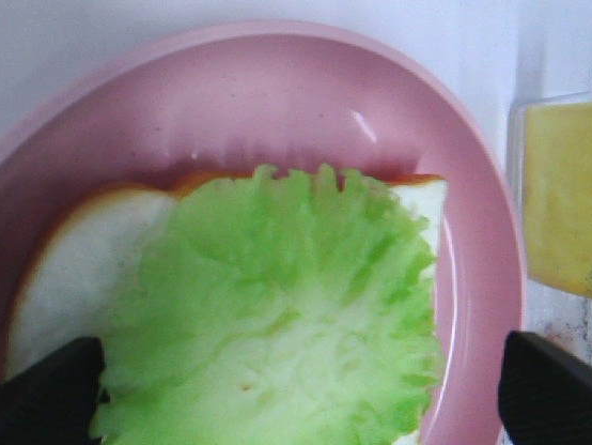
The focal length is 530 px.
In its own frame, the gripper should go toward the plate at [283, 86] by 0.5 centimetres left and 5.8 centimetres up.
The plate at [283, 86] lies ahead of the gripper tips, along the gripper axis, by 5.7 centimetres.
